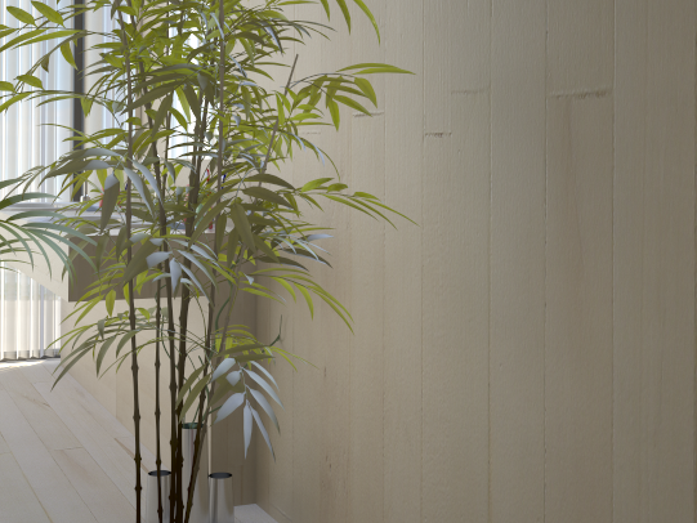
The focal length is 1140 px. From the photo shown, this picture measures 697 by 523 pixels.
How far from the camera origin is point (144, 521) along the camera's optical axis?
3173 millimetres

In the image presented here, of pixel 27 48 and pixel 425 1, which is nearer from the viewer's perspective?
pixel 425 1

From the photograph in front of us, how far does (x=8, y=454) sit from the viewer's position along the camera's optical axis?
3.86 meters

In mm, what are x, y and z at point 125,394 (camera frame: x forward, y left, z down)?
(4224, 813, 481)

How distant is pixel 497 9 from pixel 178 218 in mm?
688

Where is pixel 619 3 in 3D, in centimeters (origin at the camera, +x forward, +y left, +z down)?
(172, -41, -39)

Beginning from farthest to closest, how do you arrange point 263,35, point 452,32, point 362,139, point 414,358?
point 362,139 > point 414,358 > point 452,32 > point 263,35

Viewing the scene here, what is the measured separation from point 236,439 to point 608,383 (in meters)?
1.70

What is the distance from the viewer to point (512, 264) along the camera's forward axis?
2.03 m

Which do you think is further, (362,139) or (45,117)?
(45,117)

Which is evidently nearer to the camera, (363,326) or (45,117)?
(363,326)

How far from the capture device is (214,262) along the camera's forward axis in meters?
1.84

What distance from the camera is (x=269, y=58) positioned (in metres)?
3.13

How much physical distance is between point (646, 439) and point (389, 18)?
1.13 metres

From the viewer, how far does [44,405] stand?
4.61 m

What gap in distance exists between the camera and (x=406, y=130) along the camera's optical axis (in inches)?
93.8

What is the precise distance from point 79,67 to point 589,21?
13.7 feet

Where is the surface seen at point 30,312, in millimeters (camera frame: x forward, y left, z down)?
(5466, 1513, 238)

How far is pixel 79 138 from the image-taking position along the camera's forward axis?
7.15 feet

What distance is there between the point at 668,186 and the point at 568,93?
0.94 feet

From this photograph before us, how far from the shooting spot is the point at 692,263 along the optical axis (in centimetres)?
160

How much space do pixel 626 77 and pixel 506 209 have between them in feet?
1.31

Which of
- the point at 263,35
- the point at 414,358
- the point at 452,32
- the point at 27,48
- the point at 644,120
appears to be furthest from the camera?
the point at 27,48
